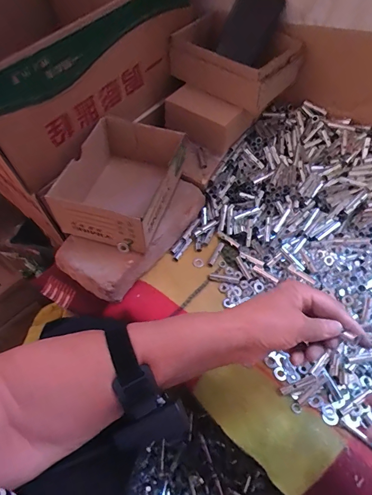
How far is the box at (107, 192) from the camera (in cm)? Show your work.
Opposite edges: (131, 122), (98, 242)
Physical size ≈ 18.1 cm
Size in pixels = √((131 - 98)² + (242 - 122)²) = 124 px
Focal length ≈ 350 px
Distance = focal length × physical size / size in pixels = 350 × 18.1 / 124 = 51.1 cm
